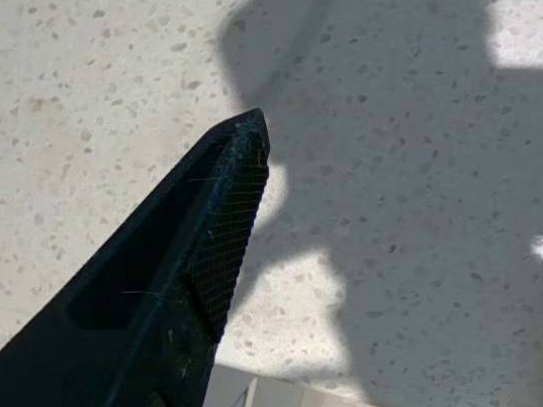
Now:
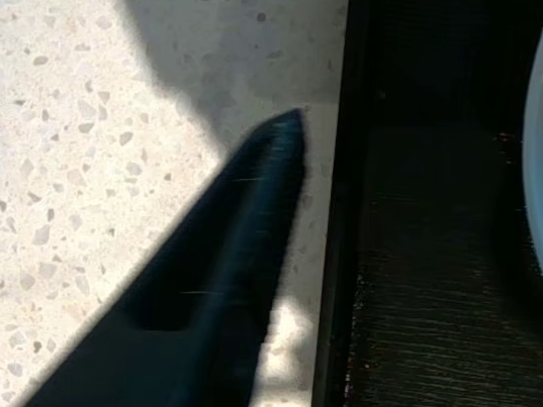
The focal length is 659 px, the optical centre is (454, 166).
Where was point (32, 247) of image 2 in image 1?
[413, 175]
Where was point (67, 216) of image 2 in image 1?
[445, 157]
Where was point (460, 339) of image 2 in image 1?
out of view
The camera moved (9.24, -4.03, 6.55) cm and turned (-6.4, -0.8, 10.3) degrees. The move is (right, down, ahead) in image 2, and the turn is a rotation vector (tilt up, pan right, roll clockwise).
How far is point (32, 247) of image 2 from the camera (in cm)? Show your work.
Same point in image 1: (413, 175)
Lens distortion: too large to triangulate
Depth by eye ~ 16.2 cm
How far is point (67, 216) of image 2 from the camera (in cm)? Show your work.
Same point in image 1: (445, 157)
Lens distortion: small
Corrected for the turn = (445, 157) rotated by (6.4, 0.8, -10.3) degrees = (446, 84)
Parallax in x = 446 - 67 = 379 px
Pixels from centre = 446 - 454 = -8 px
Depth = (focal length * move right - pixels from centre * move ahead) / parallax = (659 * 9.24 - (-8) * 6.55) / 379 = (6089.16 - (-52.4)) / 379 = 6141.56 / 379 = 16.2 cm
